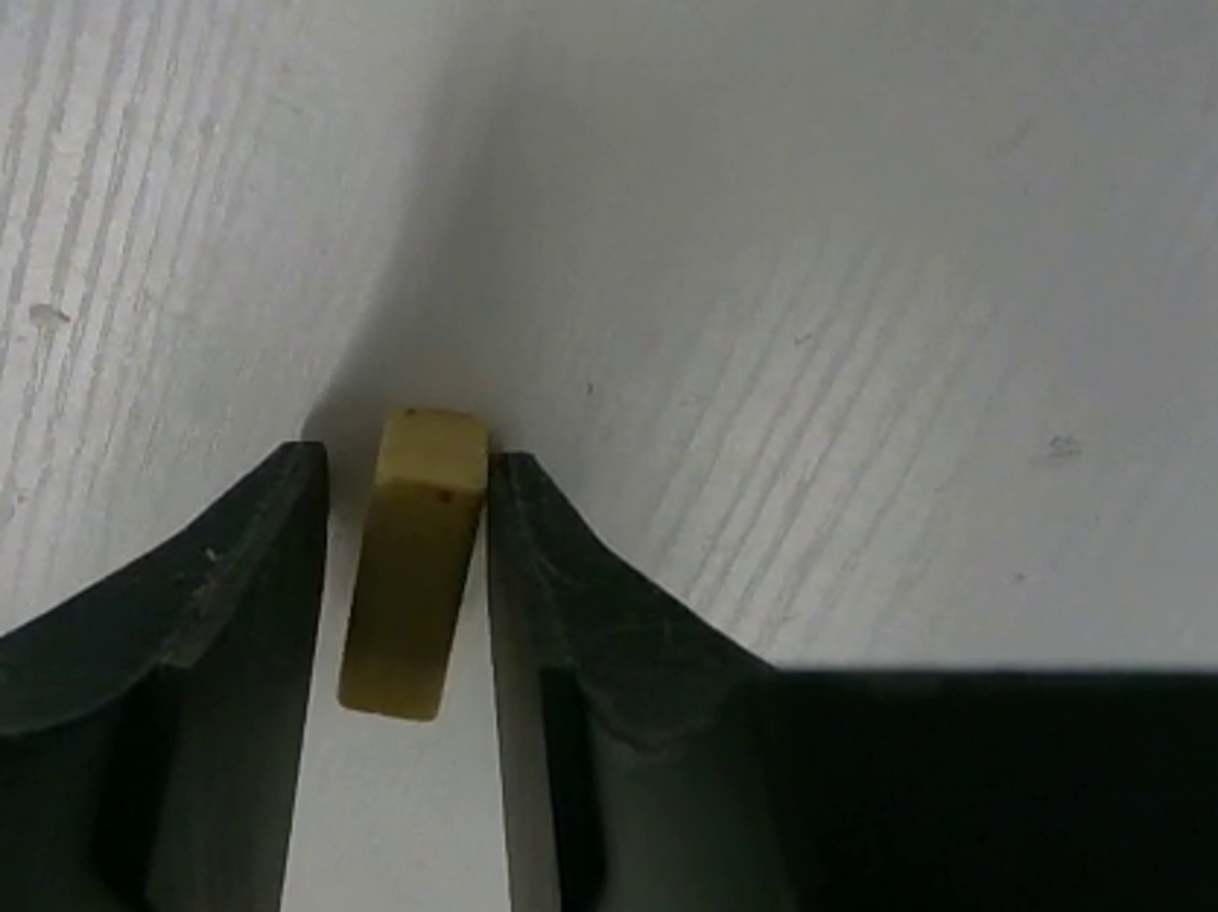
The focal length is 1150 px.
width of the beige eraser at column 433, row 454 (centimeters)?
1.2 centimeters
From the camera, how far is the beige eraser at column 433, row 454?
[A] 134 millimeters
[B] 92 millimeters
A
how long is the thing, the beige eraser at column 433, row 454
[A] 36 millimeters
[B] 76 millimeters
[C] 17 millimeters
A
